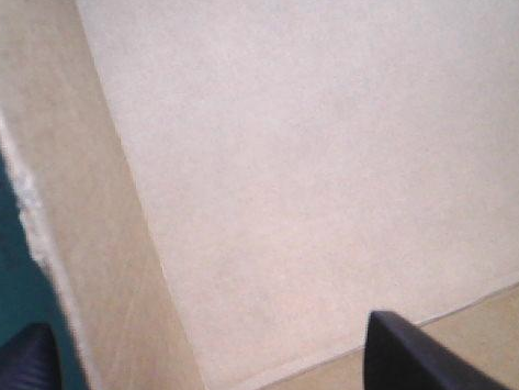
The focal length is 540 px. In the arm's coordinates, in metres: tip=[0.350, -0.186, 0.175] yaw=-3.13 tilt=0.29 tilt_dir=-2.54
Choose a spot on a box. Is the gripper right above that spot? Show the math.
Box: at (250, 164)
Going straight down, the gripper lands at: (158, 264)
Error right in the picture: about 0.040 m
Error up in the picture: about 0.032 m
Picture right, in the arm's axes = (cos(yaw), sin(yaw)) = (cos(-3.13), sin(-3.13)) = (-1.000, -0.012)
Picture up, in the arm's axes = (-sin(yaw), cos(yaw)) = (0.012, -1.000)
Move = error right * picture right + error up * picture up = 0.040 * (-1.000, -0.012) + 0.032 * (0.012, -1.000) = (-0.040, -0.032) m
Target = tip + move = (0.350, -0.186) + (-0.040, -0.032) = (0.310, -0.218) m
Length of the move = sqrt((-0.040)^2 + (-0.032)^2) = 0.051 m
Lined up (within 0.02 m)? 0.051 >= 0.02, so no
